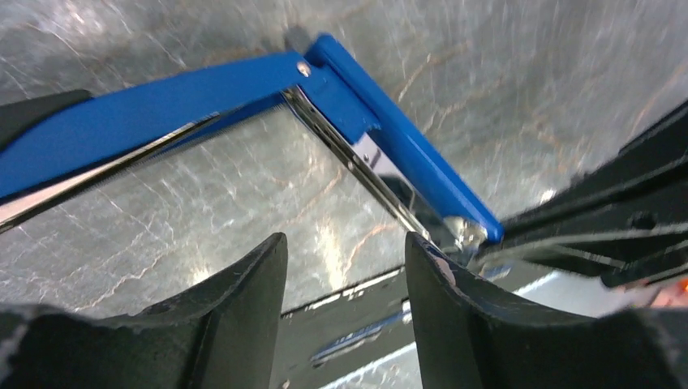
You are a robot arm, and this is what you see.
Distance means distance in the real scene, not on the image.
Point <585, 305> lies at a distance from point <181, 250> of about 593 millimeters.
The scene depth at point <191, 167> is 189 millimeters.
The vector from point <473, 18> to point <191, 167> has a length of 190 millimeters.
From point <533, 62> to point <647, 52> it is 139 millimeters.
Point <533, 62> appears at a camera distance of 256 millimeters.
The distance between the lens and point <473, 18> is 216 millimeters.
